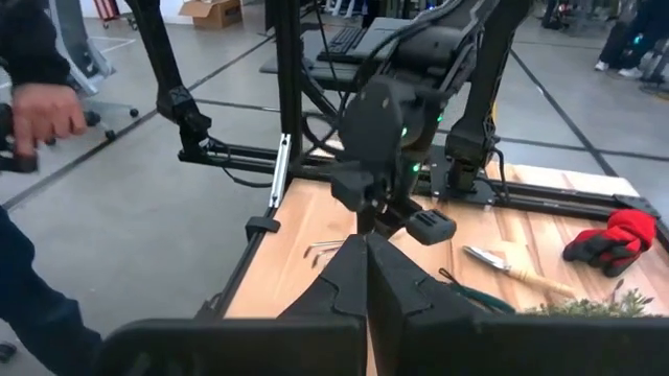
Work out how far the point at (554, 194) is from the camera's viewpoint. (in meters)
0.715 meters.

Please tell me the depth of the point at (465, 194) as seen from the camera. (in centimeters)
69.7 centimeters.

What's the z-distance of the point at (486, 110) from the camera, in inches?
23.5 inches.

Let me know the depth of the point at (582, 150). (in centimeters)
265.5 centimeters.

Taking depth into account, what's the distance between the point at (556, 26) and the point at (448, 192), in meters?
6.638 meters.

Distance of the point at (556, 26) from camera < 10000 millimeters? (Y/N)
Y.

